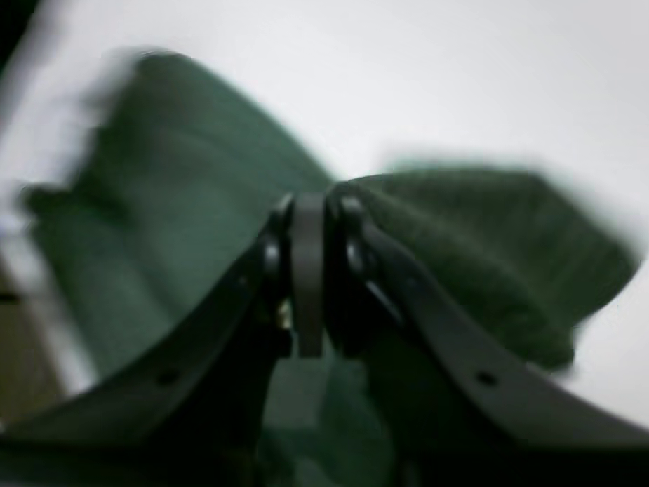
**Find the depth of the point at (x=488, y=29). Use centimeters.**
About 18.4 centimeters.

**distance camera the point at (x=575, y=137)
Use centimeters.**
The point at (x=575, y=137) sits about 15.9 centimeters away.

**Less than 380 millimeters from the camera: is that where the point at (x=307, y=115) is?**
yep

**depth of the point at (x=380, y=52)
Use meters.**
It's about 0.211 meters away.

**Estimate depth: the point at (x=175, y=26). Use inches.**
The point at (x=175, y=26) sits about 11.6 inches away.

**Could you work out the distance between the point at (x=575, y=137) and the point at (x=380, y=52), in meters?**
Roughly 0.110 meters in a straight line.

